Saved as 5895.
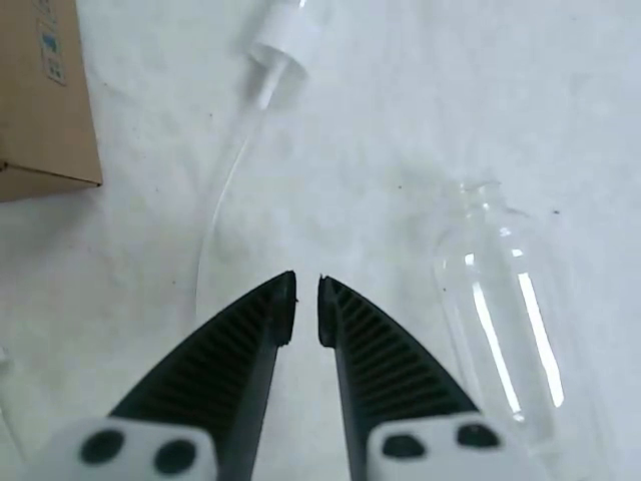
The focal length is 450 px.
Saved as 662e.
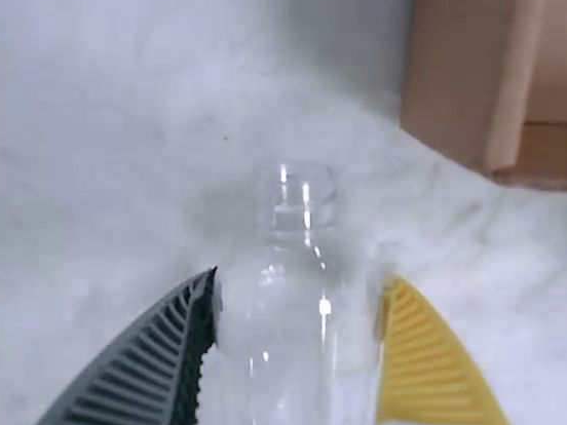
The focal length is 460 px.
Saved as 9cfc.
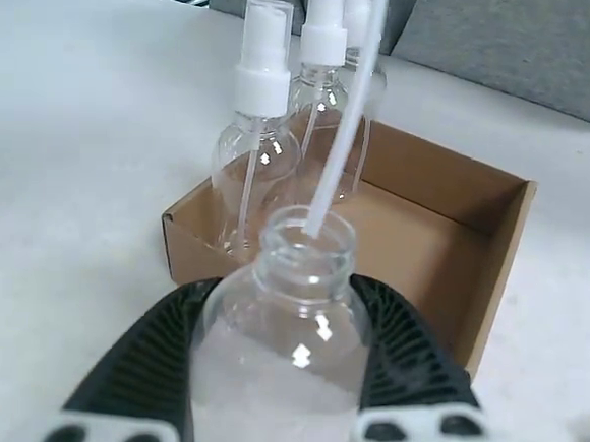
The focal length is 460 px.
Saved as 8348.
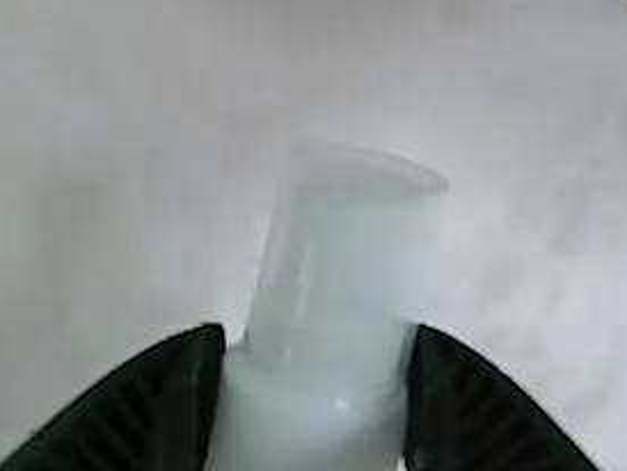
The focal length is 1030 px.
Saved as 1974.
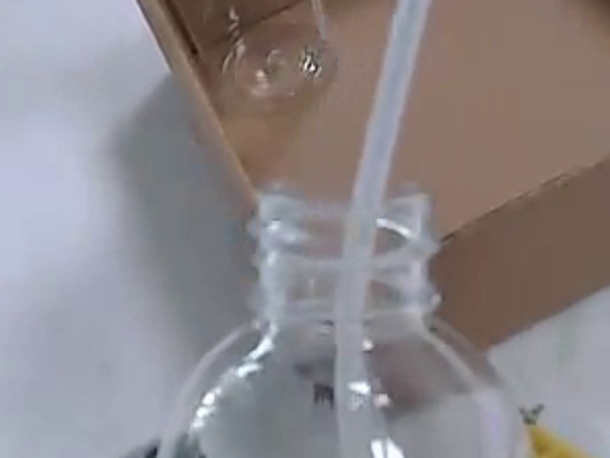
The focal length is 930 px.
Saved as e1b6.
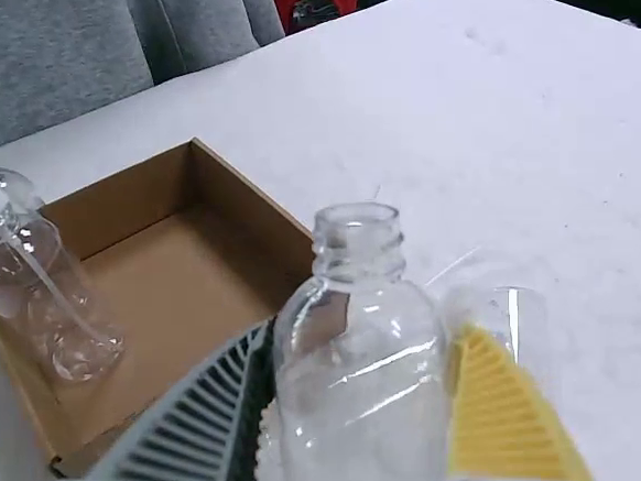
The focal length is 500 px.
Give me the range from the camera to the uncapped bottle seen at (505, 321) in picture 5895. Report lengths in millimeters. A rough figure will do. 190 mm
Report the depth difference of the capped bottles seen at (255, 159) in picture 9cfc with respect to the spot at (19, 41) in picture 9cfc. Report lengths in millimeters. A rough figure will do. -269 mm
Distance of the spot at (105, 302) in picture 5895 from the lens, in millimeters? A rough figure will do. 189 mm
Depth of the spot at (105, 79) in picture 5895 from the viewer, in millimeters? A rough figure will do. 195 mm
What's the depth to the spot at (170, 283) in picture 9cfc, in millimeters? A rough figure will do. 271 mm
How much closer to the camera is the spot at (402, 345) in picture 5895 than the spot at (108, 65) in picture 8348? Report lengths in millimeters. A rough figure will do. 67 mm
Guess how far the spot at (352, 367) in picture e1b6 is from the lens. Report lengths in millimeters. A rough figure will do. 119 mm
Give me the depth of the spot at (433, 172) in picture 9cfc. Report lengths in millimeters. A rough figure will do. 320 mm
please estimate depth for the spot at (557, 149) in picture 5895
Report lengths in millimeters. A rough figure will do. 194 mm
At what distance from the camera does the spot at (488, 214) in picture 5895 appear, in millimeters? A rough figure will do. 193 mm
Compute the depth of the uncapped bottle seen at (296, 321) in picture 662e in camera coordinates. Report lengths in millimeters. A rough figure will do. 137 mm
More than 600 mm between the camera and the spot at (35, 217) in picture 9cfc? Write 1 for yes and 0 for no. 0
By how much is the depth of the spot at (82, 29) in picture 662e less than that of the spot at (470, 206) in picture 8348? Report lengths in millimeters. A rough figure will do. 58 mm
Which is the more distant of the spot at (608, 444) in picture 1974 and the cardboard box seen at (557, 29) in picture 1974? the cardboard box seen at (557, 29) in picture 1974
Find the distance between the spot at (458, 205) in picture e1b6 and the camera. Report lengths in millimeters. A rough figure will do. 391 mm
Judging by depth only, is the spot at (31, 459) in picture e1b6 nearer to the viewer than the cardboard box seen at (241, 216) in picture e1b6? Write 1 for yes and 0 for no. 1
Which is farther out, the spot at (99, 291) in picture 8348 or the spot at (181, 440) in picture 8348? the spot at (99, 291) in picture 8348
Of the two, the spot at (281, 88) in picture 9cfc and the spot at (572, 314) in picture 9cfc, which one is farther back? the spot at (572, 314) in picture 9cfc
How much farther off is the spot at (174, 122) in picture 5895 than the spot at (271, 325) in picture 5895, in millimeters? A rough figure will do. 77 mm
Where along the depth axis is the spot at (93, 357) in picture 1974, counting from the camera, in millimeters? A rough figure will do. 288 mm
